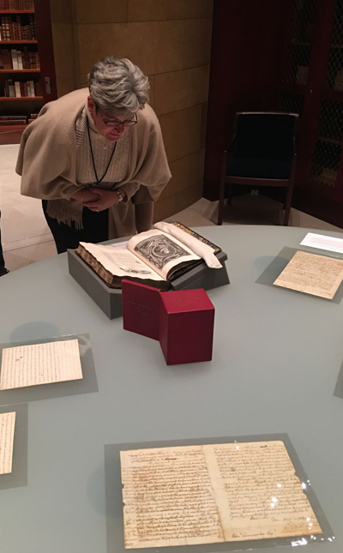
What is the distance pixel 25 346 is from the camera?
116 cm

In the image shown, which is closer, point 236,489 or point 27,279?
point 236,489

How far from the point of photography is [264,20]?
12.1ft

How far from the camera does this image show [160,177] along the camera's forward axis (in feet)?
6.04

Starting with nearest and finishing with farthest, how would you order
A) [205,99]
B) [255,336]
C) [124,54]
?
[255,336] < [124,54] < [205,99]

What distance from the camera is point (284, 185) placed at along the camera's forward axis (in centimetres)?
348

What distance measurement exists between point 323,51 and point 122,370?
10.8 feet

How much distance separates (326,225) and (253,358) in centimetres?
294

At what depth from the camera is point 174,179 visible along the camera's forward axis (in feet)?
12.3

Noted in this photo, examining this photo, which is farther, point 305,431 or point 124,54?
point 124,54

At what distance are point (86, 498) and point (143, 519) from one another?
107mm

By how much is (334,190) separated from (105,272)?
2905 millimetres

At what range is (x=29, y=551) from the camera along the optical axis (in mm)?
745

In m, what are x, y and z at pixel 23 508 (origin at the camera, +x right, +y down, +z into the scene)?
(-0.25, 0.39, 0.81)

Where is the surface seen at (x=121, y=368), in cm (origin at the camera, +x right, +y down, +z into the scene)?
(-12, 21, 112)

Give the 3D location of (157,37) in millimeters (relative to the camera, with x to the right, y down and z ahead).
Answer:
(-89, -1513, 3072)

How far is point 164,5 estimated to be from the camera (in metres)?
3.05

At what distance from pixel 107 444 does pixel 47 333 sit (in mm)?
395

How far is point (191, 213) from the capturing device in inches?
154

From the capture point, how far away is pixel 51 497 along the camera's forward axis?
82 cm

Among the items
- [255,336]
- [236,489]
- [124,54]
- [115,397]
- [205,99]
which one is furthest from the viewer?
[205,99]

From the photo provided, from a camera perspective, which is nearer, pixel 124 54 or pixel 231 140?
pixel 124 54

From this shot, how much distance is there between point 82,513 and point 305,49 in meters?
3.83
